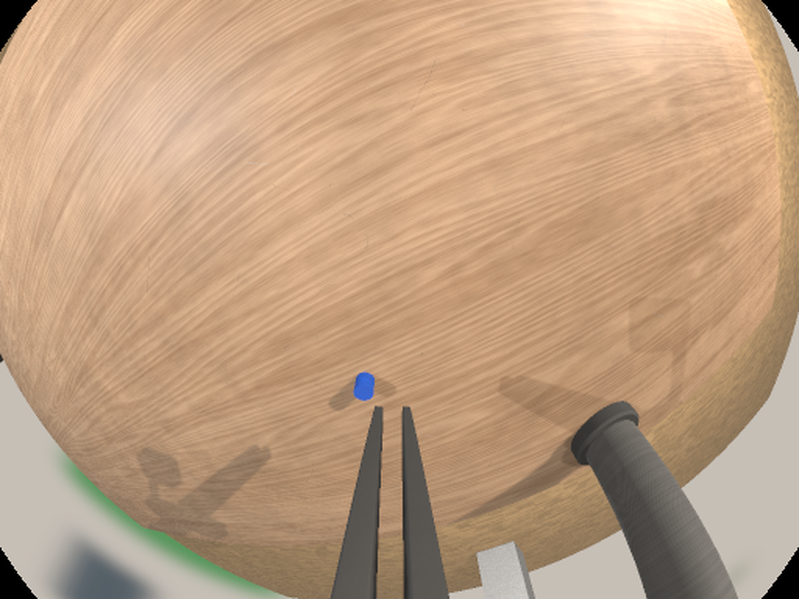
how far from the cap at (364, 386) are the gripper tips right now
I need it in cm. Looks like 7.9cm.
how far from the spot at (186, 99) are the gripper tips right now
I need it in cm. Looks like 24.9cm.
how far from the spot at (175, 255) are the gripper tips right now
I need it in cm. Looks like 19.9cm.
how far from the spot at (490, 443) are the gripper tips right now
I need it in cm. Looks like 18.1cm.
